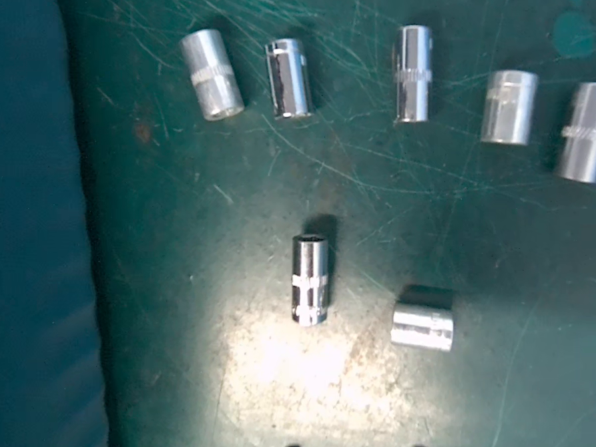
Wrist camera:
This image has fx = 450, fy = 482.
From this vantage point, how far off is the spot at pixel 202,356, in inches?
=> Roughly 6.5 inches
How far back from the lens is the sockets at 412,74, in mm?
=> Roughly 128 millimetres
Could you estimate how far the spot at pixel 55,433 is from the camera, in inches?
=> Roughly 5.3 inches
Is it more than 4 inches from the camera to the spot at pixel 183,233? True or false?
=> True
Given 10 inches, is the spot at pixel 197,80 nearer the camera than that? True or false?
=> True
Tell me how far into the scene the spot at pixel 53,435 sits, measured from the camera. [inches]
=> Roughly 5.3 inches
